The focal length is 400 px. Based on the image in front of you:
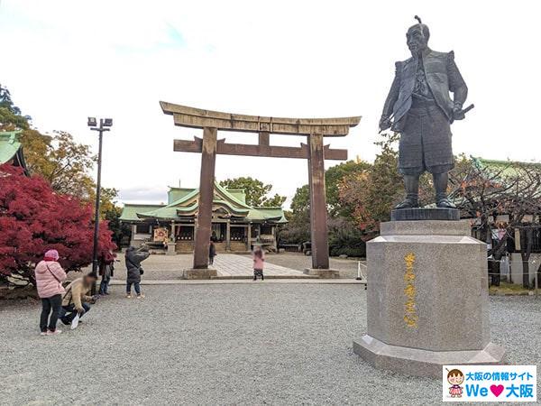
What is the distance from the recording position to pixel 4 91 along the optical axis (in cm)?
3981

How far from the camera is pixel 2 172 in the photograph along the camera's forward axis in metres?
10.3

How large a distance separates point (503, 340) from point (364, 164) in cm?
2989

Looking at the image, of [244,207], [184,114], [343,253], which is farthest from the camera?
[244,207]

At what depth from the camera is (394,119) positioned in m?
5.75

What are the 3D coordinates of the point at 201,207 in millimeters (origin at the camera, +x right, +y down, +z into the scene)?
(-2598, 153, 14953)

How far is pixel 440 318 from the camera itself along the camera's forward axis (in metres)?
4.50

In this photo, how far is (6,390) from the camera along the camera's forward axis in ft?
13.5

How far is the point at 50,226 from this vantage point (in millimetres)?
9516

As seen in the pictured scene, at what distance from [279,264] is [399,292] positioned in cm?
1882

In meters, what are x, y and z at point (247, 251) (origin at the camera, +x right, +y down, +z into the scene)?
(-2.21, 4.63, 38.09)

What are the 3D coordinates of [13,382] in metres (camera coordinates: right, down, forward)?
(-2.80, 1.96, 4.34)

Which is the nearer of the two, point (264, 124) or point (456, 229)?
point (456, 229)

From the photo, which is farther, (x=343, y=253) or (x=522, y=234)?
(x=343, y=253)

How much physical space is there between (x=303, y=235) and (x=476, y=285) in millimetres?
33353

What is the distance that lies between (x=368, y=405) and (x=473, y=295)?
1840mm

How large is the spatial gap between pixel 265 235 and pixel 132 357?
35.5 m

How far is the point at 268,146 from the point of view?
15.7 metres

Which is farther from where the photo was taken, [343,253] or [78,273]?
[343,253]

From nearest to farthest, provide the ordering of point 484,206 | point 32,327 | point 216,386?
1. point 216,386
2. point 32,327
3. point 484,206

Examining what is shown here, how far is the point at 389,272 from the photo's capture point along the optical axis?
15.6 ft

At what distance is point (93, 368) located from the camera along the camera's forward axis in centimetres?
483

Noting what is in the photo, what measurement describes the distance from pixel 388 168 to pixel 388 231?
54.0 feet
